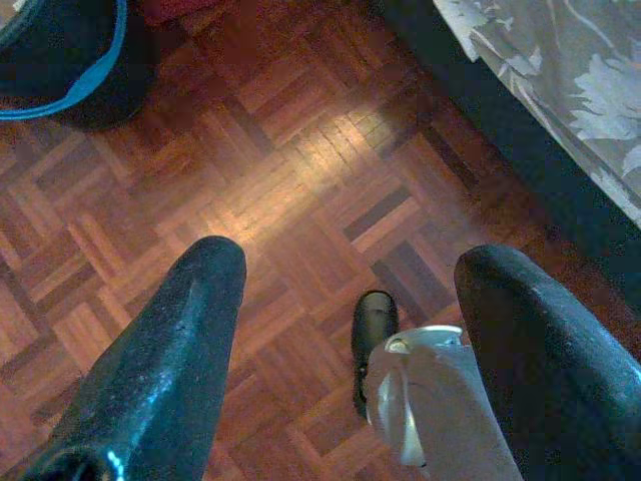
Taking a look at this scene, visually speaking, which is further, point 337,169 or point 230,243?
point 337,169

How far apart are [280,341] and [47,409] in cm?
42.2

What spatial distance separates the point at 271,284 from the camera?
66.7 cm

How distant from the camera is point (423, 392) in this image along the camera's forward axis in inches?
9.53

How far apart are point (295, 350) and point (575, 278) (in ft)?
1.512

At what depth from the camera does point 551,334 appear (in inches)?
2.58

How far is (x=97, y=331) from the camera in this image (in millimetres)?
680

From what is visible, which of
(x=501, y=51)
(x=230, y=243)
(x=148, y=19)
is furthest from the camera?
(x=148, y=19)

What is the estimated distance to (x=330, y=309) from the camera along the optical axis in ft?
2.164

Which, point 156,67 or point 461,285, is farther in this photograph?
point 156,67

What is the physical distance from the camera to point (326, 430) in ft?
2.125

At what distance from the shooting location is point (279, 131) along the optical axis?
26.59 inches

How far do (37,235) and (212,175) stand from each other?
13.25 inches

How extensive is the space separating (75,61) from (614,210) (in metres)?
0.675

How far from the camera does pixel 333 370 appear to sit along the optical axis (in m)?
0.653

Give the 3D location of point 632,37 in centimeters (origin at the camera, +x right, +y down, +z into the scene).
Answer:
(24.4, -16.1, 31.4)

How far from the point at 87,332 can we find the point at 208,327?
0.738 m

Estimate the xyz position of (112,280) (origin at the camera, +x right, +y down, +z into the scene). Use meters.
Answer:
(-0.363, 0.067, 0.685)

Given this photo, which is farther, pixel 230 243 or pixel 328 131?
pixel 328 131

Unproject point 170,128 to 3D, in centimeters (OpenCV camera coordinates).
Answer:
(-26.5, -19.5, 69.1)

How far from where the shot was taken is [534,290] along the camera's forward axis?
74 mm

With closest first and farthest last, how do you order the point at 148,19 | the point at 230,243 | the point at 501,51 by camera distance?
1. the point at 230,243
2. the point at 501,51
3. the point at 148,19

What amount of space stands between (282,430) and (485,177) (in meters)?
0.528
